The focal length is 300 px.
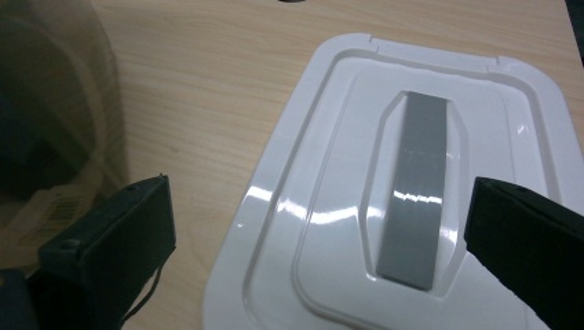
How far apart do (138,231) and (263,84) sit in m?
0.173

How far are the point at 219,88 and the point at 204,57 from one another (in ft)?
0.141

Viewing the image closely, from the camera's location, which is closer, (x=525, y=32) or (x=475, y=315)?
(x=475, y=315)

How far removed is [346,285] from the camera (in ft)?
0.437

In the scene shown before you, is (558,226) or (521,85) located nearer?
(558,226)

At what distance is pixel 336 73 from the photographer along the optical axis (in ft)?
0.721

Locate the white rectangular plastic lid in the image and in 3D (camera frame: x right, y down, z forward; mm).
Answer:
(413, 200), at (64, 18, 156)

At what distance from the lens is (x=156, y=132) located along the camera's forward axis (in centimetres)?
19.9

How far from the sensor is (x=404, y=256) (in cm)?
13.9

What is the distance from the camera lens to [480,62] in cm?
21.8

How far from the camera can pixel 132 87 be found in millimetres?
225

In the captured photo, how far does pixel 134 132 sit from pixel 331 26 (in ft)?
0.603

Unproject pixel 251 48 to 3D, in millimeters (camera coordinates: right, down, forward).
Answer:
(-33, -97, 249)

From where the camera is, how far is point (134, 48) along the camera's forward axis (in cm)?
25.3

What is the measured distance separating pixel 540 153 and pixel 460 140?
4.6 cm

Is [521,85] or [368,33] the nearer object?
[521,85]

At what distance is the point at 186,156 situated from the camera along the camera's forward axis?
0.188 m

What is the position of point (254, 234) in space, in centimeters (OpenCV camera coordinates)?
(-1.8, 3.4, 14.6)
